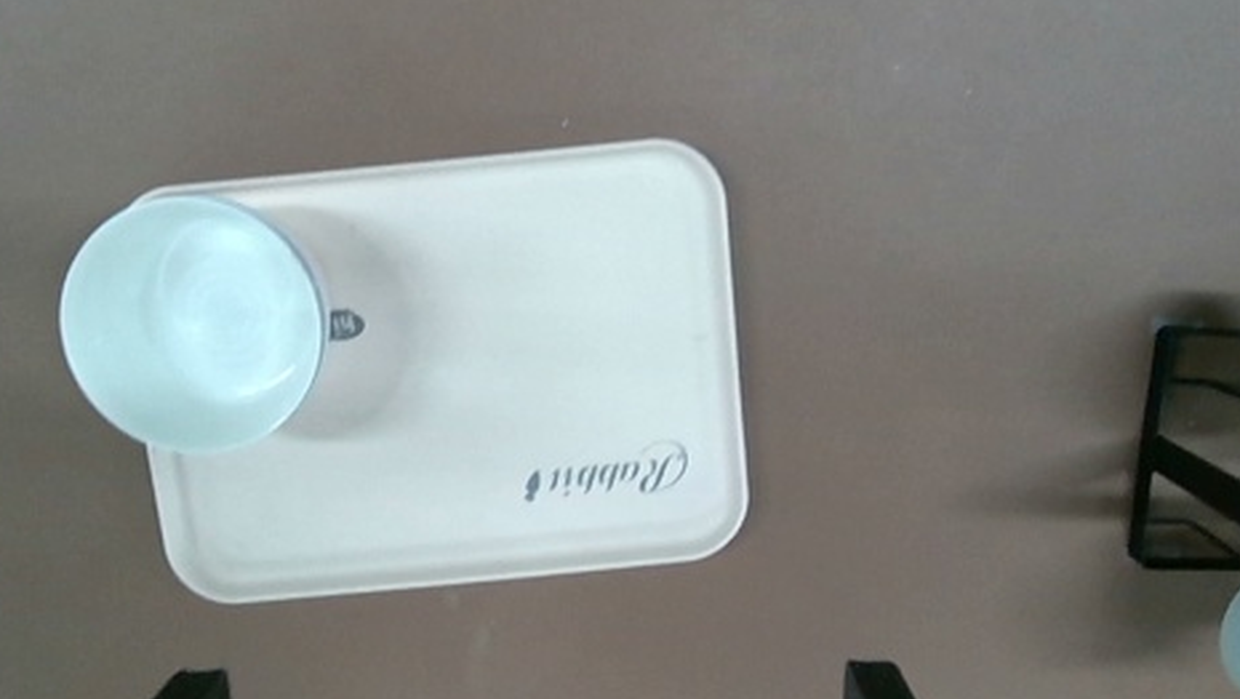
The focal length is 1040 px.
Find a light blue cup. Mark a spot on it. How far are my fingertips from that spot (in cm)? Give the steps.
Where the fingertips would meet: pixel (543, 685), depth ≈ 16.4 cm
Light blue cup: pixel (193, 310), depth ≈ 50.8 cm
Ahead = object depth - fingertip depth = 50.8 - 16.4 = 34.4 cm
Right of the fingertips ≈ -19.4 cm
Down from the fingertips ≈ -5.4 cm
Distance = sqrt(ahead^2 + right^2 + down^2) = sqrt(34.4^2 + (-19.4)^2 + (-5.4)^2) = 39.9 cm
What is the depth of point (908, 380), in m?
0.54
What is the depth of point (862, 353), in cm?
53.3
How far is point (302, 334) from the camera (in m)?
0.50
